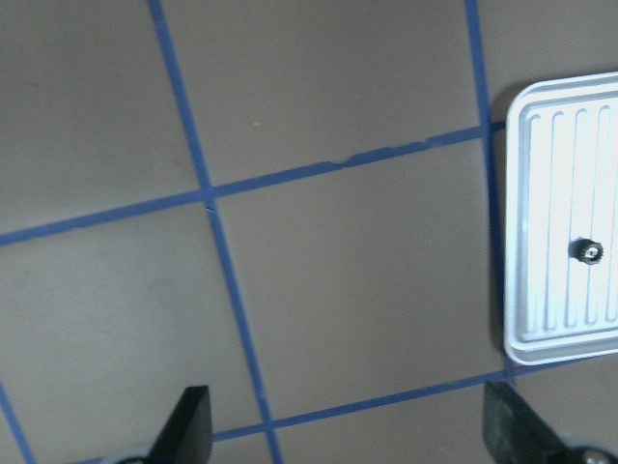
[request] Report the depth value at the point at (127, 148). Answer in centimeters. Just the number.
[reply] 36.3
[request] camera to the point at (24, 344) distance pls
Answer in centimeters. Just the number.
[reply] 40.6
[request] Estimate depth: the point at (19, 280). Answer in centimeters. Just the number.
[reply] 39.0
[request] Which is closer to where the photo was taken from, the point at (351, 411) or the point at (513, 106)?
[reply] point at (513, 106)
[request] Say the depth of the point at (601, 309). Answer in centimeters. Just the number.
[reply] 41.8
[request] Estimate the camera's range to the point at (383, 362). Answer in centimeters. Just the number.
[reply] 42.7
